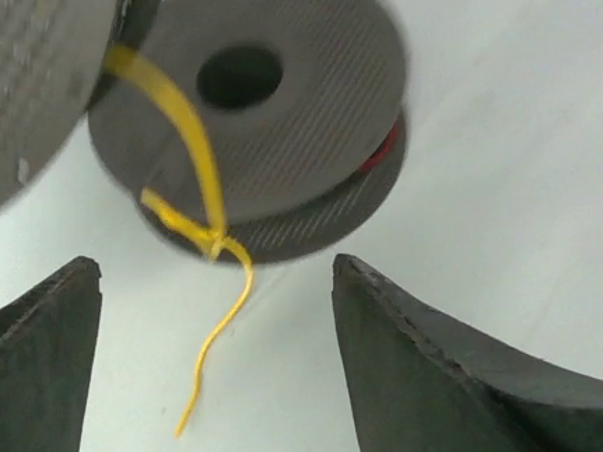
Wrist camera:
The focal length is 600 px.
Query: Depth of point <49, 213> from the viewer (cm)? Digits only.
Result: 40.0
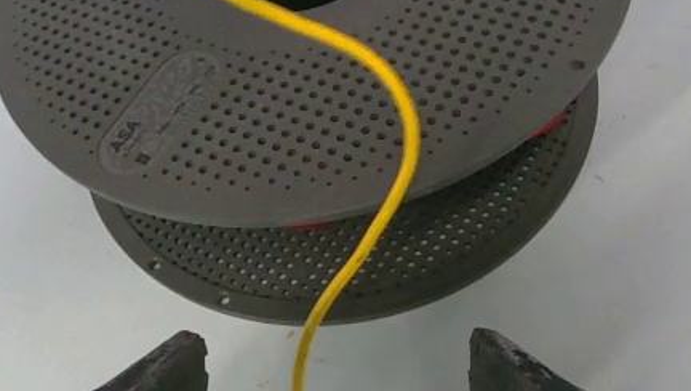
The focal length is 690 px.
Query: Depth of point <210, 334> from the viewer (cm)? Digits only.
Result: 22.3
